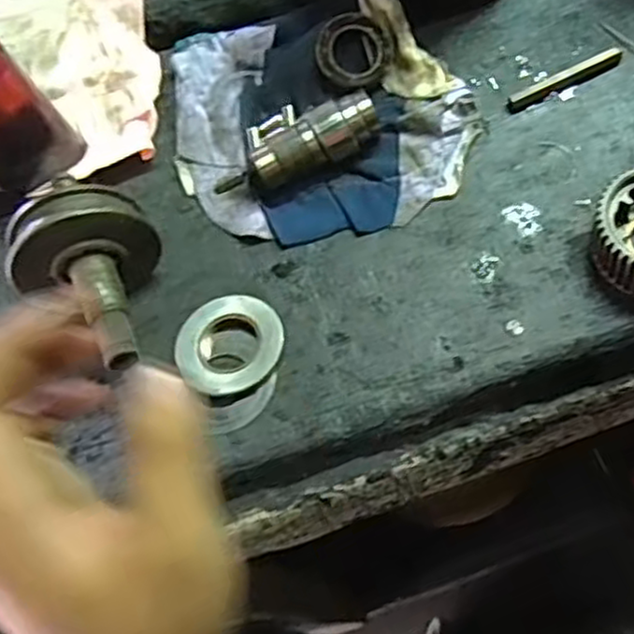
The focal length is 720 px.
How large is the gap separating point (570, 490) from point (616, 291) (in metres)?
0.773

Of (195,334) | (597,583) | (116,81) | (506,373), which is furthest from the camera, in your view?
(597,583)

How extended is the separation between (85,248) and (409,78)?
18.6cm

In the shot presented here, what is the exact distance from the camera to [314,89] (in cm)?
39.3

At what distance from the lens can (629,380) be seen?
1.113 feet

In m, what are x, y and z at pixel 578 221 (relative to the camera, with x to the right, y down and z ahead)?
(0.135, -0.049, 0.349)

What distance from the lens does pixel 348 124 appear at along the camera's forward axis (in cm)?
36.4

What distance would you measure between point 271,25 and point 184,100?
0.215ft

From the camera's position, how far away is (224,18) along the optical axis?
0.463 metres

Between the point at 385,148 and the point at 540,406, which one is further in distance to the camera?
the point at 385,148

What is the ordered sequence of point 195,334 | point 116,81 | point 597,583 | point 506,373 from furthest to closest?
1. point 597,583
2. point 116,81
3. point 195,334
4. point 506,373

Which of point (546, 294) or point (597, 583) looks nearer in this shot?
point (546, 294)

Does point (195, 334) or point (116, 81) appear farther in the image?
point (116, 81)

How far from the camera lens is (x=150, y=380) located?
23.6cm

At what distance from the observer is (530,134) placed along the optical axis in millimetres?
375

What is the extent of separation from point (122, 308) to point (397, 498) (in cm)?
16.6

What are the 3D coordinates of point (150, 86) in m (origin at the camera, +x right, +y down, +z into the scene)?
(-0.092, -0.133, 0.424)

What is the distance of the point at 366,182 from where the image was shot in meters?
0.380

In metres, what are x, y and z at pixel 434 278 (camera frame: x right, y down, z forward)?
(0.061, -0.020, 0.359)

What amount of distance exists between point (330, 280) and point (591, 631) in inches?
33.96

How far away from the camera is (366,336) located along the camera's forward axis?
358 millimetres

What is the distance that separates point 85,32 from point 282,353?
9.10 inches

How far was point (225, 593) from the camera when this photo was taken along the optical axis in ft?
0.768
